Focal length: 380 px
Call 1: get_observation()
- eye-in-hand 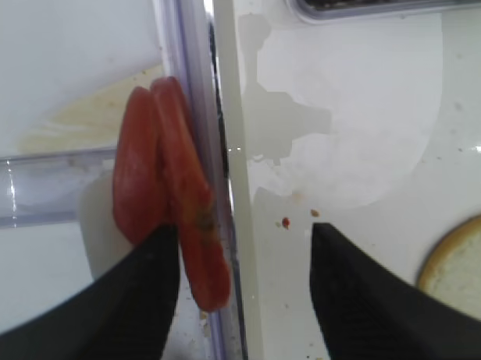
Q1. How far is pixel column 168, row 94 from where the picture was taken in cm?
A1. 12.8

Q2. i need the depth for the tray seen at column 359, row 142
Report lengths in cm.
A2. 18.0

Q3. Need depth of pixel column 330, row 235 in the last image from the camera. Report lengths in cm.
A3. 10.7

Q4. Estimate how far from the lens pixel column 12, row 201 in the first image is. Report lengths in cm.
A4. 18.7

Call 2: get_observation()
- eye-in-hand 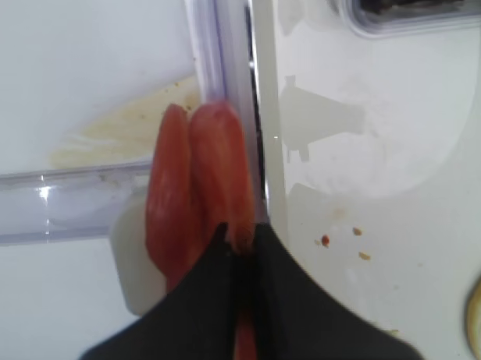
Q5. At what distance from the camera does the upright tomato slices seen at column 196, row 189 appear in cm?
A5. 12.7

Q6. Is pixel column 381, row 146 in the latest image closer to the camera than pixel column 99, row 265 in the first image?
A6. No.

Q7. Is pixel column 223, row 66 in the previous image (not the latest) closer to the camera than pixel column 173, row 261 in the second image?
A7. No.

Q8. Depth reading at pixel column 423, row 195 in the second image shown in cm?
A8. 17.2

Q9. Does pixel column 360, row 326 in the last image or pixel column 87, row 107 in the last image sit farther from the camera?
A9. pixel column 87, row 107 in the last image

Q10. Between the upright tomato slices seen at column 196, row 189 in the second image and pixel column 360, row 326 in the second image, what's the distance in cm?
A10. 7.4

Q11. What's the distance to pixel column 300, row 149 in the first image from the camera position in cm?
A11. 18.1

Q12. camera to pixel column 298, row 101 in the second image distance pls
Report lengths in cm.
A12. 15.8

